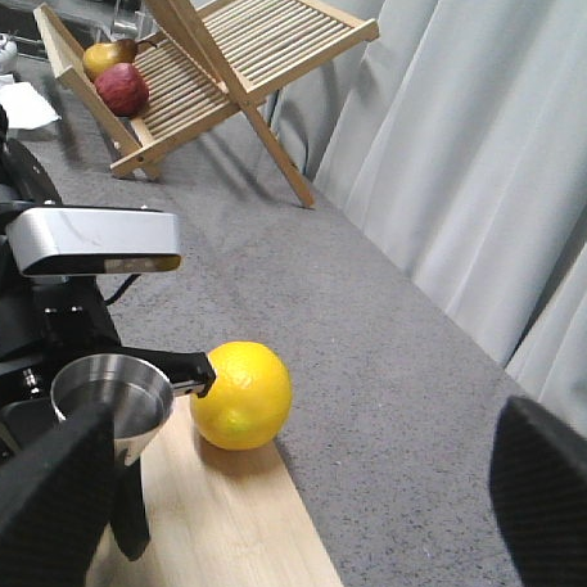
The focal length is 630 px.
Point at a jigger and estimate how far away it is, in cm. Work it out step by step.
Location: (122, 382)
Endpoints: (68, 363), (157, 431)
Size in pixels = √((157 - 68)² + (431 - 363)²) = 112 px
Physical size ≈ 4.7 cm
Depth = focal length × physical size / size in pixels = 630 × 4.7 / 112 = 26.4 cm
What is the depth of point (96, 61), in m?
0.958
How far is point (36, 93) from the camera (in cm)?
94.9
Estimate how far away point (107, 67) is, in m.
0.956
